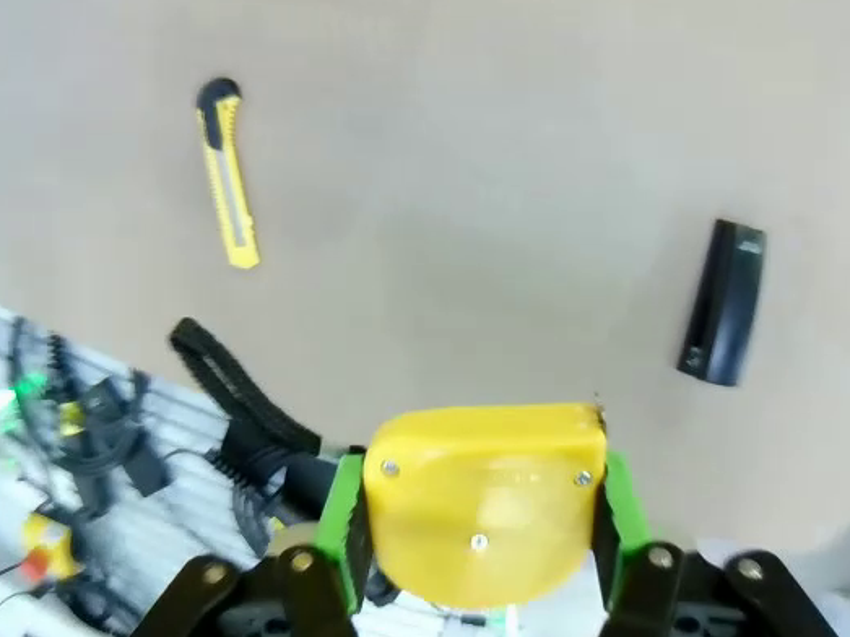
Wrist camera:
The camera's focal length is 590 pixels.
What would you say the width of the tape measure is (cm)? Answer: about 5cm
